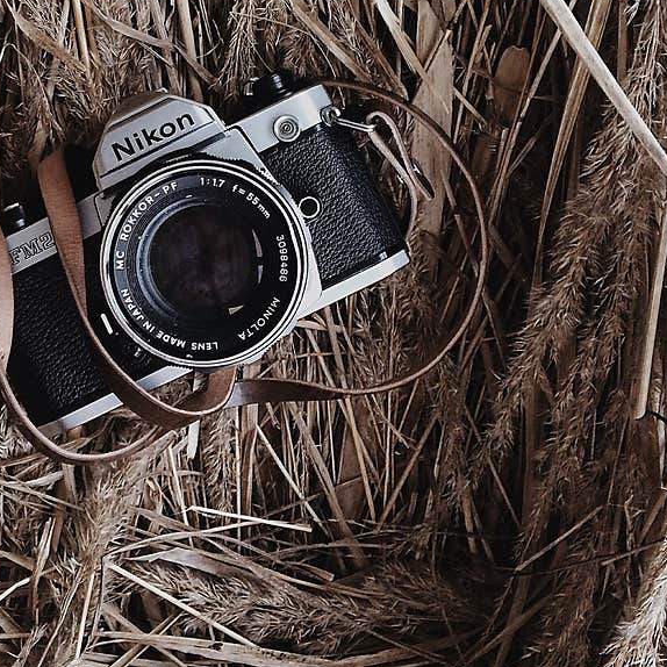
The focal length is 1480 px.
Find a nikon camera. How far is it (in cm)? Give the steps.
Pixel: (196, 244)
Endpoints: (9, 363), (356, 146)
Apparent span = √((356 − 9)² + (363 − 146)²) = 409 px
Real span ≈ 13.8 cm
Depth = focal length × real span ÷ apparent span = 1480 × 13.8 ÷ 409 = 49.9 cm
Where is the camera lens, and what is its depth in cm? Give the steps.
Pixel: (203, 264)
Endpoints: (104, 285), (307, 238)
Apparent span = √((307 − 104)² + (285 − 238)²) = 208 px
Real span ≈ 7.0 cm
Depth = focal length × real span ÷ apparent span = 1480 × 7.0 ÷ 208 = 49.8 cm
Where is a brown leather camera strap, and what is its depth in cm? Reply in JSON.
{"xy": [219, 378], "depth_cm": 49.8}
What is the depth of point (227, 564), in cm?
54.5
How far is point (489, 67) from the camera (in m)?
0.54
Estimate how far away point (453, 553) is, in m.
0.56
